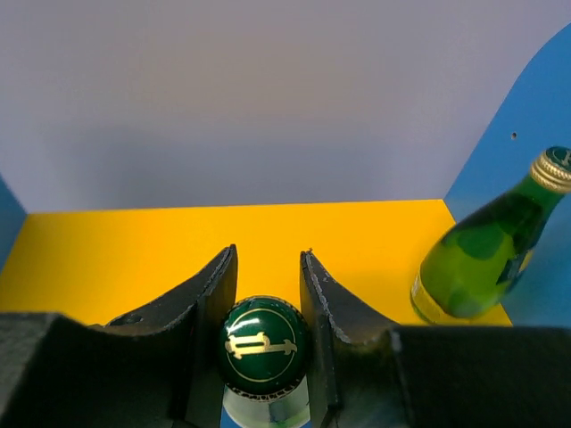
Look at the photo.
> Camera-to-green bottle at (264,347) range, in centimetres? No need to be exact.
9 cm
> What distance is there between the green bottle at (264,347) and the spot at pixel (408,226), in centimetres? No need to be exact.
35 cm
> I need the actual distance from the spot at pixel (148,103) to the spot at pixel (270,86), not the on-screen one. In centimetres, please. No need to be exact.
14 cm
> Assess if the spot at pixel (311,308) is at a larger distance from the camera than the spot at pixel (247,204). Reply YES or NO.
NO
